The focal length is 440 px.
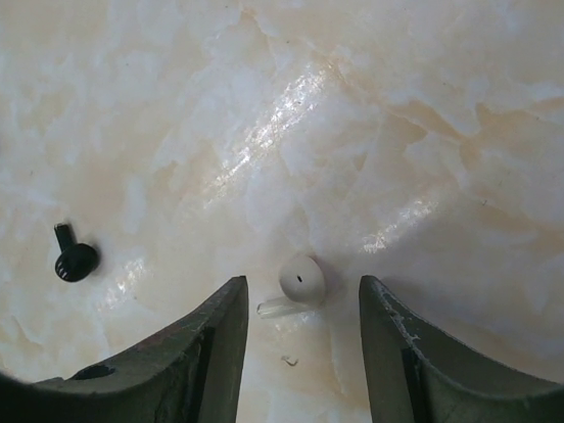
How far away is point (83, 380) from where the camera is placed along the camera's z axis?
6.5cm

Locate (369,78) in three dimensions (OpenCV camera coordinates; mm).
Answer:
(29, -44, 147)

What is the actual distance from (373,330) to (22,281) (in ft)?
0.68

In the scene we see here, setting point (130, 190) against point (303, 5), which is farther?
point (130, 190)

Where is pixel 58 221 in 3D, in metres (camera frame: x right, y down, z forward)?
(-0.109, 0.005, 0.226)

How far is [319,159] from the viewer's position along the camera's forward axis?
6.16 inches

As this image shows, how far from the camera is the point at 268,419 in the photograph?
0.17 metres

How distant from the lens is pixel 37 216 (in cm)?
23.3

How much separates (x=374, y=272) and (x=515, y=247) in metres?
0.04

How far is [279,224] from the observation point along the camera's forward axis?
6.52 inches

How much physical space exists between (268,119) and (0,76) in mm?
165

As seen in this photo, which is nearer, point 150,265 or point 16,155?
point 150,265

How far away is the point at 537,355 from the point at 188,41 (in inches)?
6.66

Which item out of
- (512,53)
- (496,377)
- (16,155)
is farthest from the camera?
(16,155)

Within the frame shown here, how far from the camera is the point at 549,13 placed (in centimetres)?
12.0

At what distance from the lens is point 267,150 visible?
0.547ft

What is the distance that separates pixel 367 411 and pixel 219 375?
3.08 inches

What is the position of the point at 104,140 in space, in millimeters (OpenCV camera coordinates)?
(-80, -32, 208)

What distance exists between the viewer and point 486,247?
0.428 feet

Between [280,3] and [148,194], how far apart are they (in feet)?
0.31

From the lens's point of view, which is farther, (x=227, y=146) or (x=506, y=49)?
(x=227, y=146)

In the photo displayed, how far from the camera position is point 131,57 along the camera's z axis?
0.648 ft

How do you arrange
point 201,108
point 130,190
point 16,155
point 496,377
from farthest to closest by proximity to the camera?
point 16,155 → point 130,190 → point 201,108 → point 496,377
